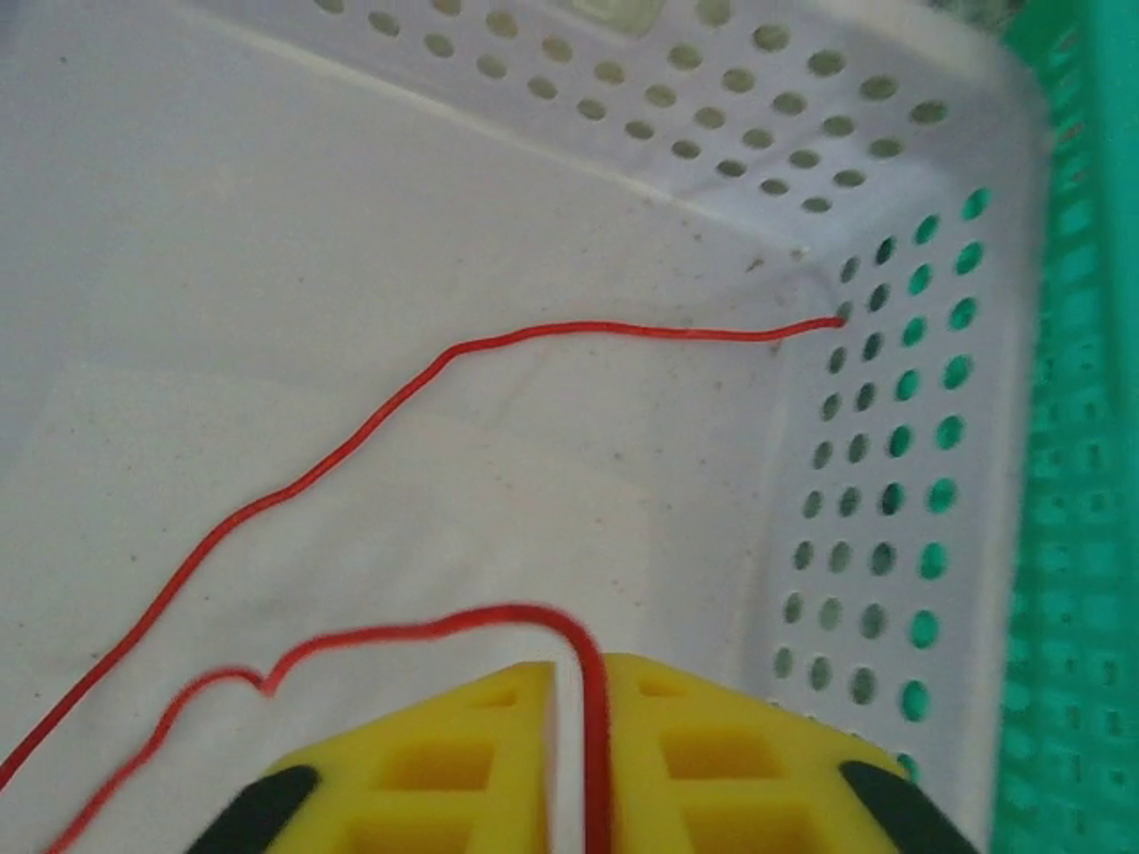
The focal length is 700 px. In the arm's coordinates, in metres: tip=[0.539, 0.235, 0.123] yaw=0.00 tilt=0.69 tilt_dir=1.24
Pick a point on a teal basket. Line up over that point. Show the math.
Teal basket: at (1070, 742)
Where the gripper would land: (485, 636)
Offset right in the image ≈ 0.100 m
Offset up in the image ≈ -0.018 m
Image right, in the arm's axes = (cos(yaw), sin(yaw)) = (cos(0.00), sin(0.00)) = (1.000, 0.000)
Image up, in the arm's axes = (-sin(yaw), cos(yaw)) = (0.000, 1.000)
Move = offset right · image right + offset up · image up = 0.100 · (1.000, 0.000) + (-0.018) · (0.000, 1.000) = (0.100, -0.018) m
New position = tip + move = (0.539, 0.235) + (0.100, -0.018) = (0.639, 0.217) m
Distance to move = √(0.100² + (-0.018)²) = 0.102 m
Lined up already (within 0.02 m)? 0.102 ≥ 0.02, so no
